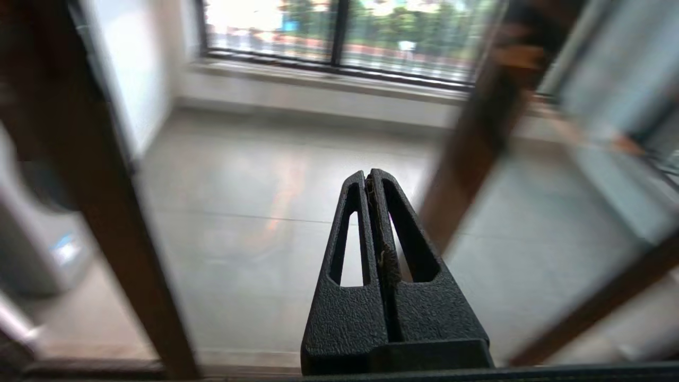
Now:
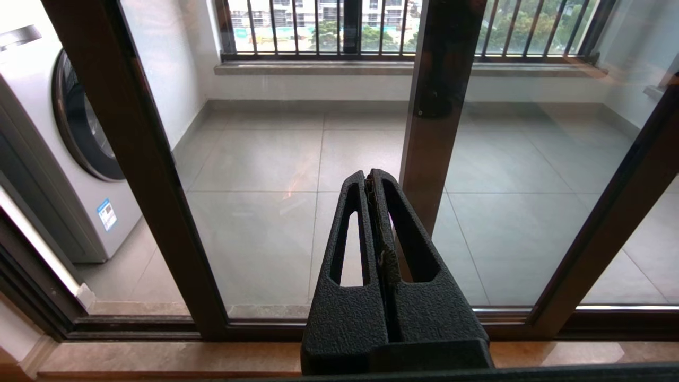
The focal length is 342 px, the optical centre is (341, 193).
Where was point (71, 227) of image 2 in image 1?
[21, 264]
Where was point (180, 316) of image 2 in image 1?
[147, 361]
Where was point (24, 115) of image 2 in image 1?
out of view
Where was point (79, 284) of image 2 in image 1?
[32, 331]
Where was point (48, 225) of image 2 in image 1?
out of view
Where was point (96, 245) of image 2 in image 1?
[51, 279]
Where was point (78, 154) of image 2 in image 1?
[33, 193]
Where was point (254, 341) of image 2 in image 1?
out of view
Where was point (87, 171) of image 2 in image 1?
[43, 207]
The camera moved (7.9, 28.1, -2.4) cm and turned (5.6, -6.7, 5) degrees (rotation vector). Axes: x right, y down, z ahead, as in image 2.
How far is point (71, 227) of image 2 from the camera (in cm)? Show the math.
Match in image 1: (21, 264)
Lens distortion: small
Without the rotation = (21, 264) rotated by (-5.6, 6.7, -5) degrees = (90, 316)
Parallax in y = 316 - 227 = 89 px
Pixels from centre = 316 - 193 = 123 px
Depth = (focal length × move down - pixels from centre × move ahead) / parallax = (342 × 28.1 - 123 × (-2.4)) / 89 = (9610.2 - (-295.2)) / 89 = 9905.4 / 89 = 111.3 cm
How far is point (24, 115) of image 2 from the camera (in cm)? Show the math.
Match in image 1: out of view, so can't triangulate
Estimated depth ≈ 86.4 cm
